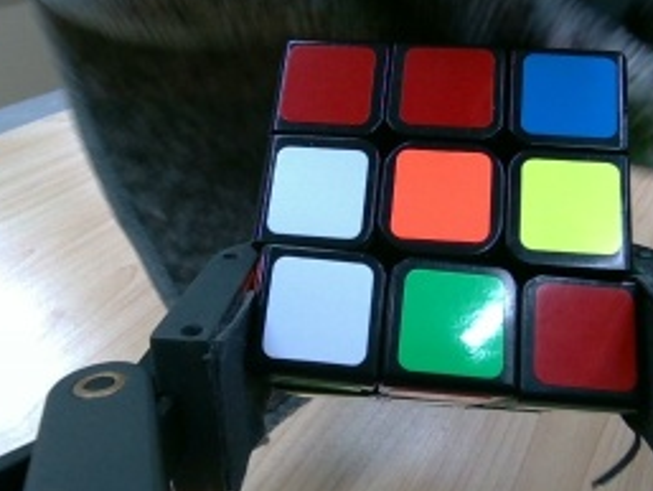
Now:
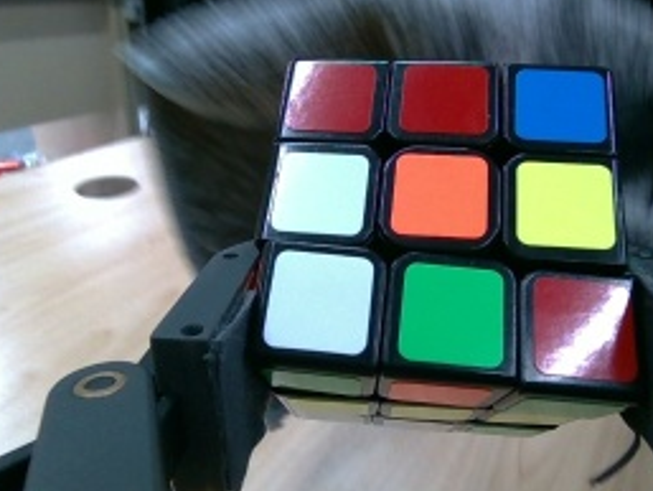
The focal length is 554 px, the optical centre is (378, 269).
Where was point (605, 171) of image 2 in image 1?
moved
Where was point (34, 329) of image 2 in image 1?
[60, 269]
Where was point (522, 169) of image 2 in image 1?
moved
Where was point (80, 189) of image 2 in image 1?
hidden
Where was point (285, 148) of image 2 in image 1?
moved
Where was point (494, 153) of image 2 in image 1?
moved
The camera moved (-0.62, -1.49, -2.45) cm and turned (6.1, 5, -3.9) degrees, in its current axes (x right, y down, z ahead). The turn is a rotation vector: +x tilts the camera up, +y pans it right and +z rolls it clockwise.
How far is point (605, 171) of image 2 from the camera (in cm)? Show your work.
Match in image 1: it moved, so can't triangulate
Depth by eye ≈ 9.1 cm
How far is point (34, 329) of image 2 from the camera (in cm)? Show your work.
Match in image 1: (60, 269)
Lens distortion: small
With the camera's turn undone = (60, 269) rotated by (-6.1, -5, 3.9) degrees = (-10, 305)
Disparity in x = -10 − 34 = -44 px
Pixels from centre = -10 − 378 = -388 px
Depth = (focal length × move right − pixels from centre × move ahead) / disparity = (554 × (-0.62) − (-388) × (-2.45)) / (-44) = (-343.48 − 950.6) / (-44) = -1294.08 / (-44) = 29.4 cm
